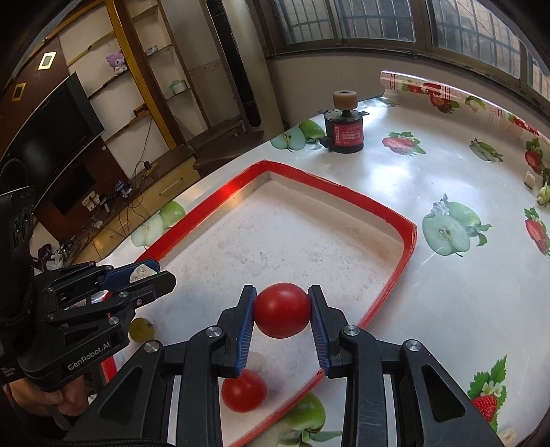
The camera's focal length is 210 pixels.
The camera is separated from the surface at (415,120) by 0.323 meters.
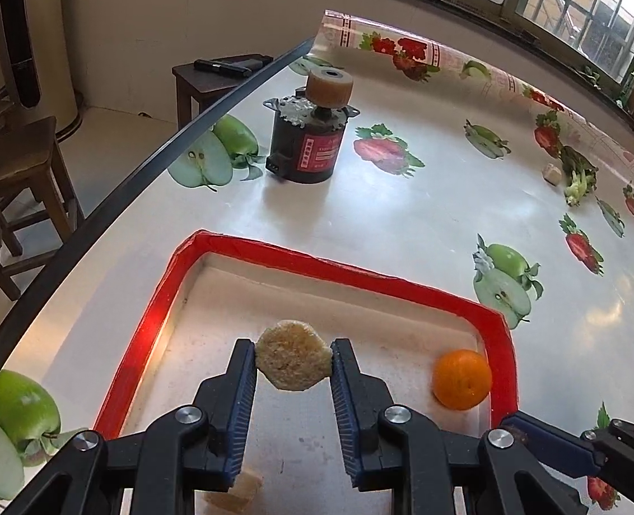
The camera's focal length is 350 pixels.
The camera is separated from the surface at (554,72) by 0.919 meters.
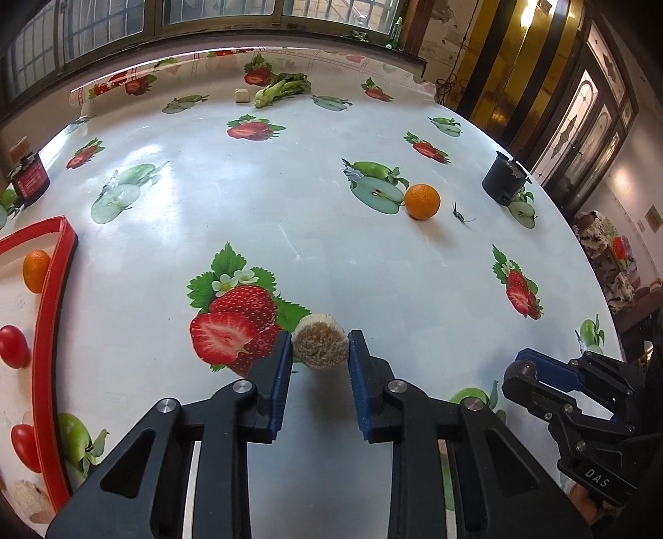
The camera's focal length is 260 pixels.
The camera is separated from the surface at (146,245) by 0.165 meters.
